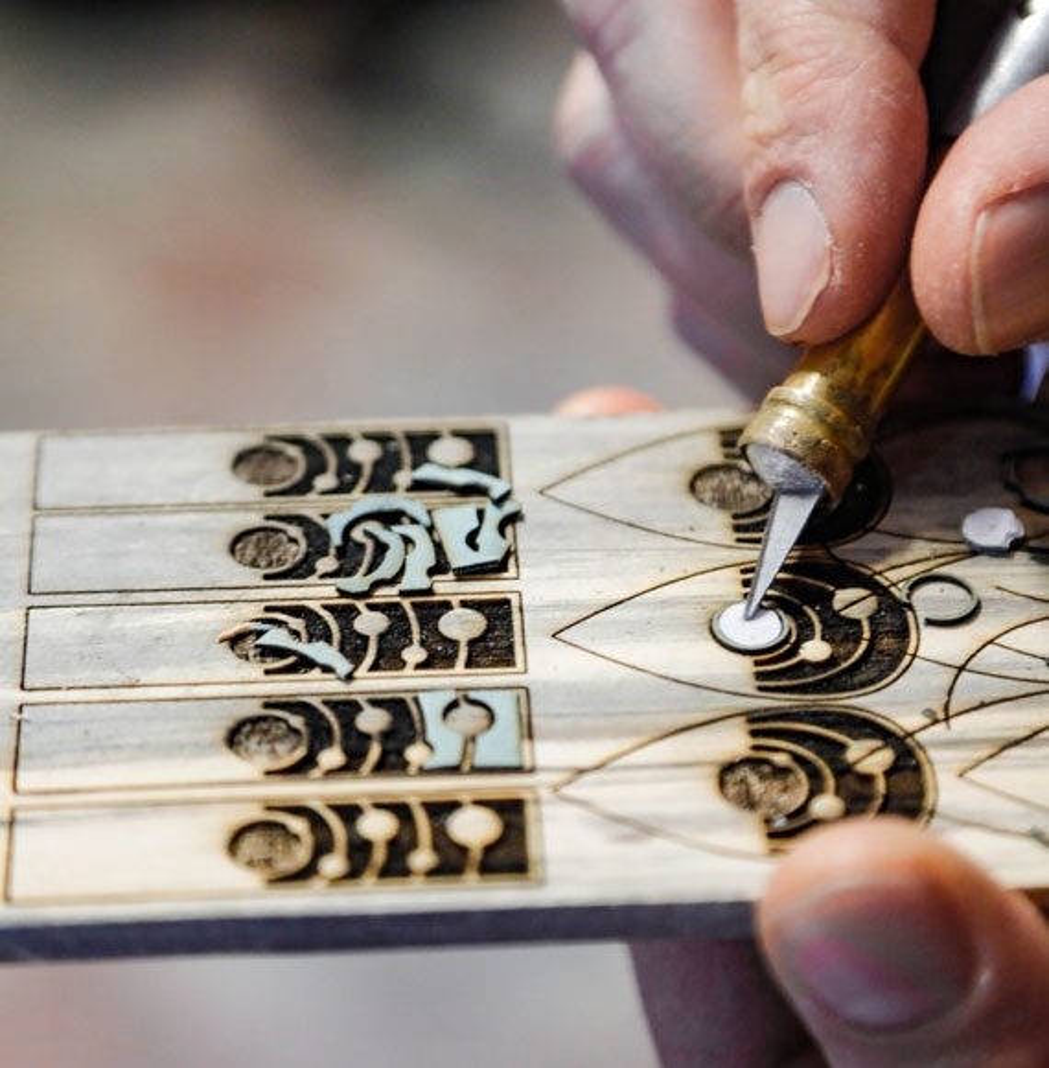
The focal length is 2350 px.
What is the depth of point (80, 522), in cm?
22.6
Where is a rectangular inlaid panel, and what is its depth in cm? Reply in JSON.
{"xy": [267, 849], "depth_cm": 20.0}
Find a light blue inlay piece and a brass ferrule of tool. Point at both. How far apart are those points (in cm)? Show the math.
Light blue inlay piece: pixel (376, 510), depth ≈ 22.6 cm
Brass ferrule of tool: pixel (841, 393), depth ≈ 21.7 cm
Difference in the image plane ≈ 4.5 cm
Depth difference = 22.6 − 21.7 = 0.9 cm
Total distance = √(difference in the image plane² + depth difference²) = √(4.5² + 0.9²) = 4.6 cm
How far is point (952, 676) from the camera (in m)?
0.213
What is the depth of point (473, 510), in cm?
22.6
